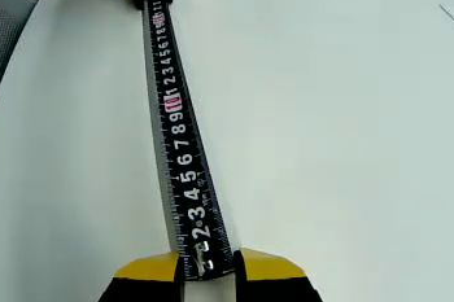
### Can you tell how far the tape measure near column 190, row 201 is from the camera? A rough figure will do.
about 5 in

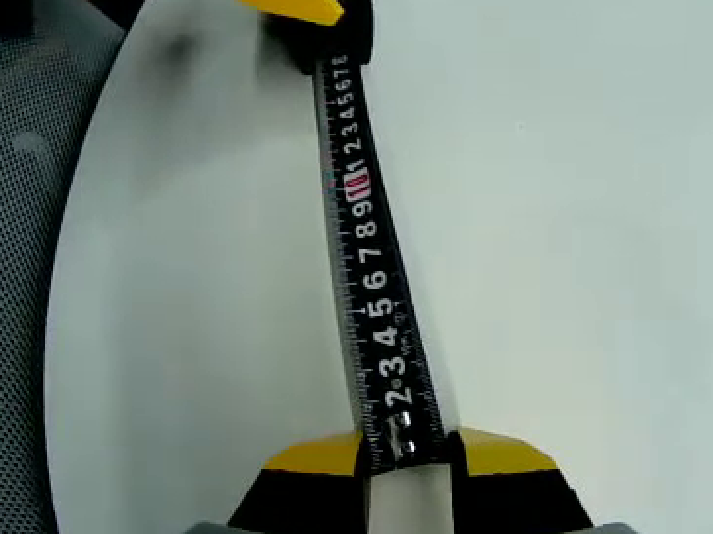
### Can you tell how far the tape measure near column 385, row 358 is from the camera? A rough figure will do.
about 5 in

